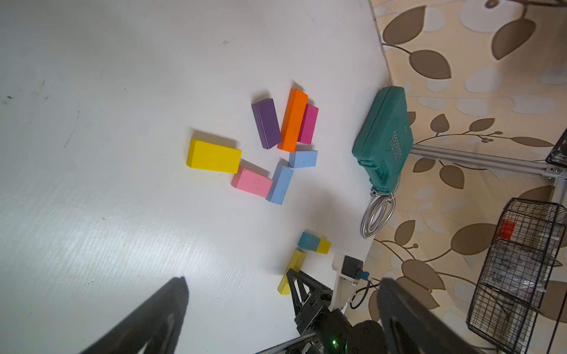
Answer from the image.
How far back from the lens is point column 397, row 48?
approx. 47.9 centimeters

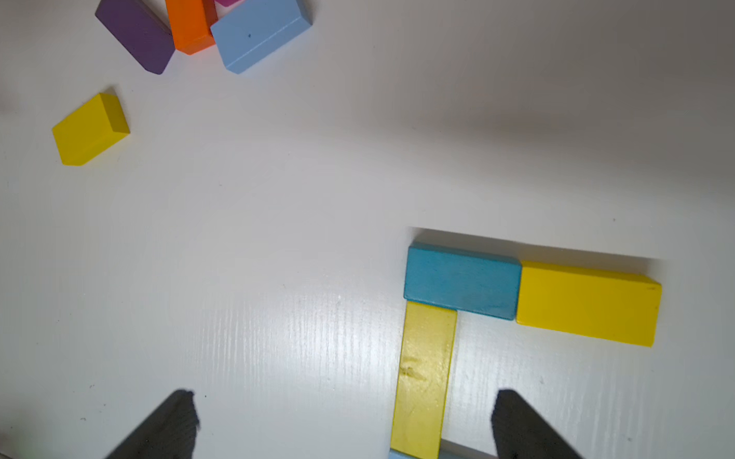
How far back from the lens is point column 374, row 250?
approx. 22.0 centimeters

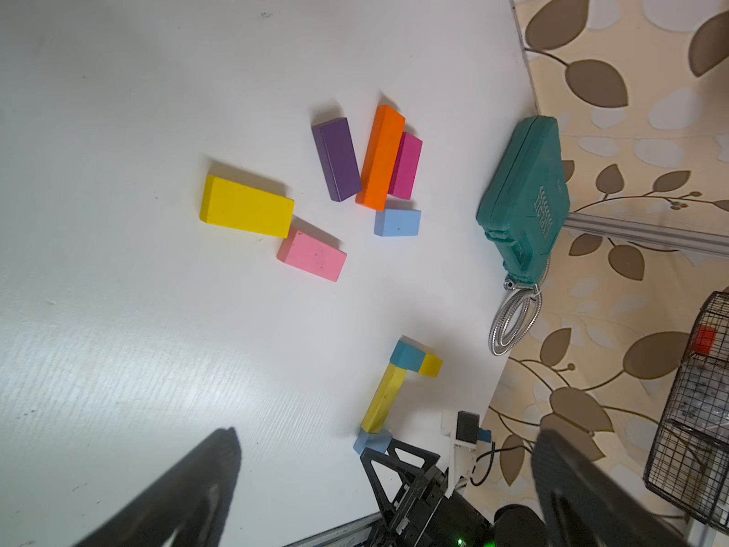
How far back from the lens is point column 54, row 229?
approx. 17.8 centimeters

